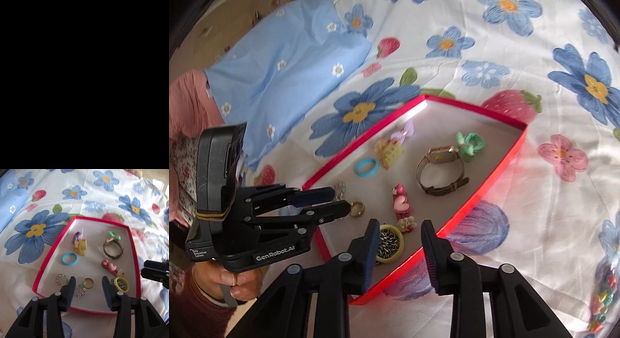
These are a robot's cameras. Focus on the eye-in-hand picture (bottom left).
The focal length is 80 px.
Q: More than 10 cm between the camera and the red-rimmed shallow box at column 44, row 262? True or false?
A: True
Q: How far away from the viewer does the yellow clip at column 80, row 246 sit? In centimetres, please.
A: Approximately 20 cm
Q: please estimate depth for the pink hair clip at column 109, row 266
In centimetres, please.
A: Approximately 17 cm
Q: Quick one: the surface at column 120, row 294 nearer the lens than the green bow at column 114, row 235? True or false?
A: True
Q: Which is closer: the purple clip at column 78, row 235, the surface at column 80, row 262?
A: The surface at column 80, row 262
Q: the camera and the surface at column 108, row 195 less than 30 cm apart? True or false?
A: False
